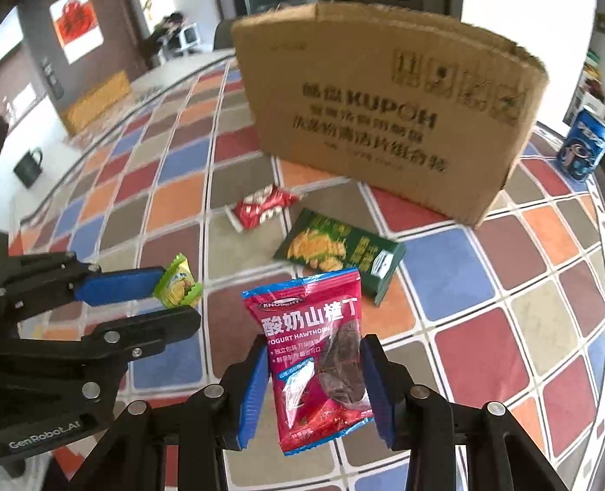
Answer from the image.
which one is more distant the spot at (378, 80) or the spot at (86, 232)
The spot at (86, 232).
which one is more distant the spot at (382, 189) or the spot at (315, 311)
The spot at (382, 189).
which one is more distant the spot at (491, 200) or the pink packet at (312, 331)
The spot at (491, 200).
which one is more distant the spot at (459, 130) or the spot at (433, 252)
The spot at (433, 252).
